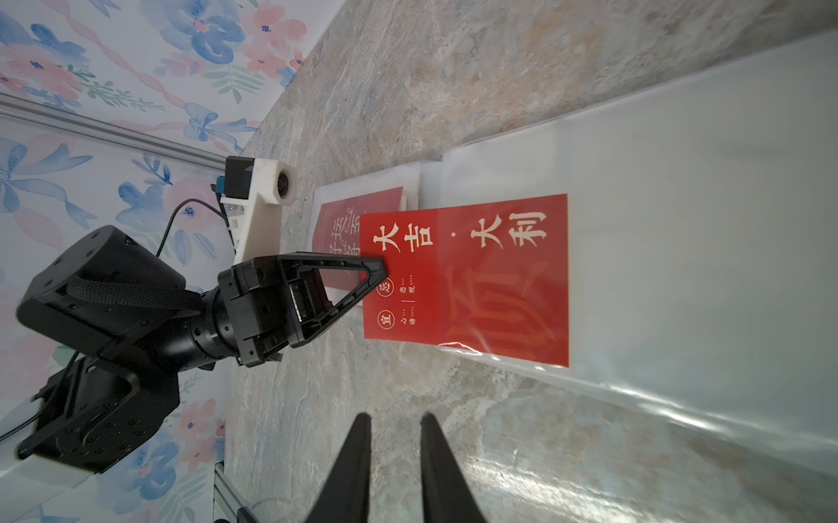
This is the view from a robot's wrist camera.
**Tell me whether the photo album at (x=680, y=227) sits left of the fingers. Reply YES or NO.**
NO

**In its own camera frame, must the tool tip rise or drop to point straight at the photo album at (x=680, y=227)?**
up

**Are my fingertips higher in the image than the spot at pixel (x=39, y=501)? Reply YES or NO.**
YES

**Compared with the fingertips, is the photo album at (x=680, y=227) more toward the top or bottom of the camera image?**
top

